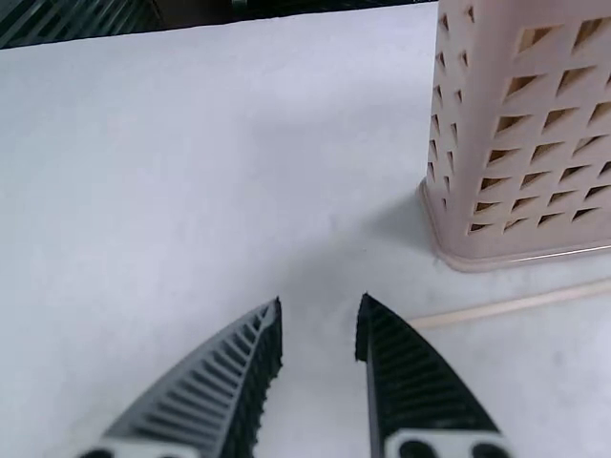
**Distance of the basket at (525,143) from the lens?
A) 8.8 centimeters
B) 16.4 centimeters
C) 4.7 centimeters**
B

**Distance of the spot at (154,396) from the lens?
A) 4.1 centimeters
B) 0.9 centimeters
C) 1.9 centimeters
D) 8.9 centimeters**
D

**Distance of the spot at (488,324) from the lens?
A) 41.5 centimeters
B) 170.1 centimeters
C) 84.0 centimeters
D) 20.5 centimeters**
D

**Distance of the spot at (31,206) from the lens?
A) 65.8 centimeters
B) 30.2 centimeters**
B

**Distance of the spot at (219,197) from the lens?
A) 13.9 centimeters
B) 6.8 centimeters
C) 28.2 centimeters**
C

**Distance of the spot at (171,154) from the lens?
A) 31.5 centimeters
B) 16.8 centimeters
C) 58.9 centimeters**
A

